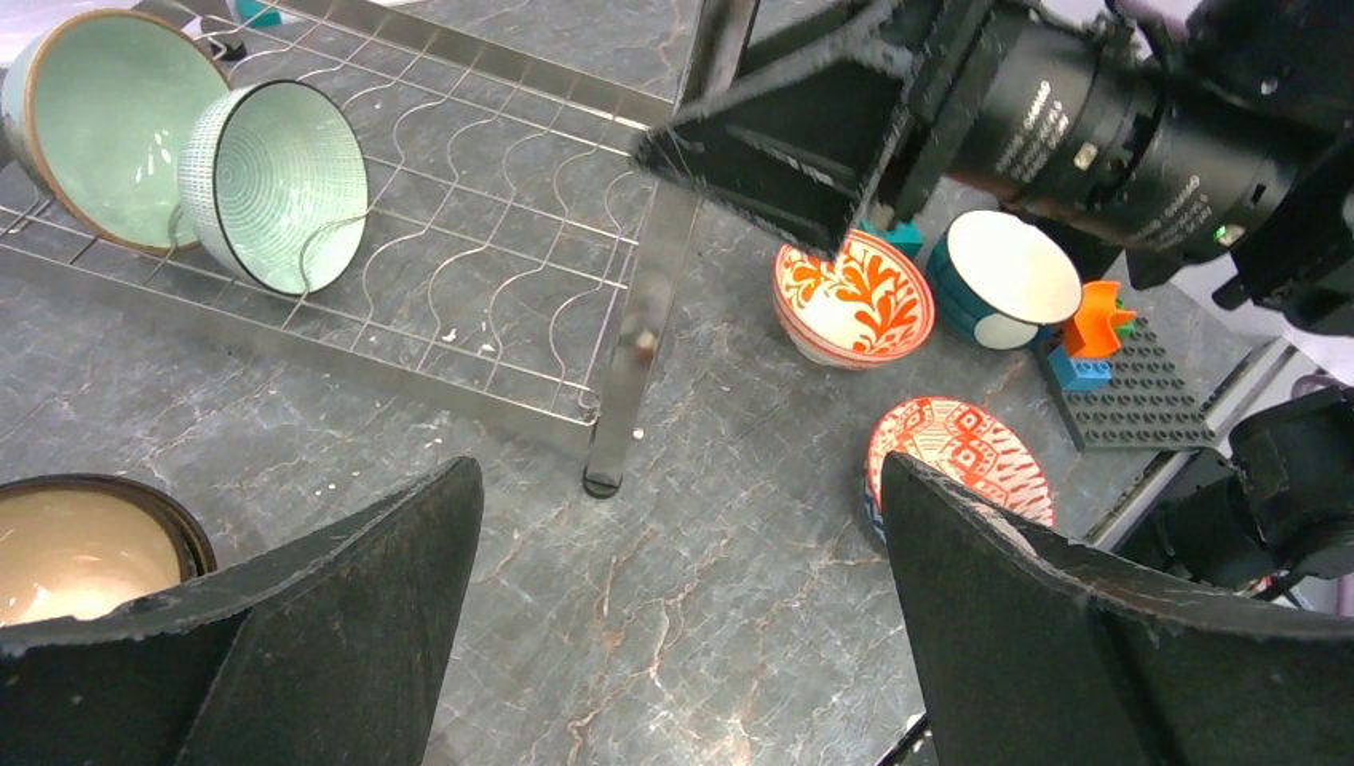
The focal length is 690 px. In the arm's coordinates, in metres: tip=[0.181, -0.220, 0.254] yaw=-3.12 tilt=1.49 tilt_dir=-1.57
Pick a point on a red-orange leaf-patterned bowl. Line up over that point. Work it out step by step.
Red-orange leaf-patterned bowl: at (853, 304)
Spot straight below the gripper: (578, 693)
Error right in the picture ~ 0.180 m
Error up in the picture ~ 0.270 m
Picture right, in the arm's axes = (cos(yaw), sin(yaw)) = (cos(-3.12), sin(-3.12)) = (-1.000, -0.022)
Picture up, in the arm's axes = (-sin(yaw), cos(yaw)) = (0.022, -1.000)
Move = error right * picture right + error up * picture up = 0.180 * (-1.000, -0.022) + 0.270 * (0.022, -1.000) = (-0.174, -0.274) m
Target = tip + move = (0.181, -0.220) + (-0.174, -0.274) = (0.007, -0.494) m
Distance to move = sqrt((-0.174)**2 + (-0.274)**2) = 0.325 m
Lined up before the move (within 0.02 m)? 0.325 >= 0.02, so no
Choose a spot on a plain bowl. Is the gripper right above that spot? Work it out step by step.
Plain bowl: at (270, 166)
Spot straight below the gripper: (578, 693)
Error right in the picture ~ -0.197 m
Error up in the picture ~ 0.245 m
Picture right, in the arm's axes = (cos(yaw), sin(yaw)) = (cos(-3.12), sin(-3.12)) = (-1.000, -0.022)
Picture up, in the arm's axes = (-sin(yaw), cos(yaw)) = (0.022, -1.000)
Move = error right * picture right + error up * picture up = -0.197 * (-1.000, -0.022) + 0.245 * (0.022, -1.000) = (0.202, -0.241) m
Target = tip + move = (0.181, -0.220) + (0.202, -0.241) = (0.383, -0.461) m
Distance to move = sqrt(0.202**2 + (-0.241)**2) = 0.314 m
Lined up (within 0.02 m)? 0.314 >= 0.02, so no
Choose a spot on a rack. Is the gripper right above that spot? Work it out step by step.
Rack: at (495, 310)
Spot straight below the gripper: (578, 693)
Error right in the picture ~ -0.074 m
Error up in the picture ~ 0.236 m
Picture right, in the arm's axes = (cos(yaw), sin(yaw)) = (cos(-3.12), sin(-3.12)) = (-1.000, -0.022)
Picture up, in the arm's axes = (-sin(yaw), cos(yaw)) = (0.022, -1.000)
Move = error right * picture right + error up * picture up = -0.074 * (-1.000, -0.022) + 0.236 * (0.022, -1.000) = (0.079, -0.234) m
Target = tip + move = (0.181, -0.220) + (0.079, -0.234) = (0.260, -0.454) m
Distance to move = sqrt(0.079**2 + (-0.234)**2) = 0.247 m
Lined up (within 0.02 m)? 0.247 >= 0.02, so no
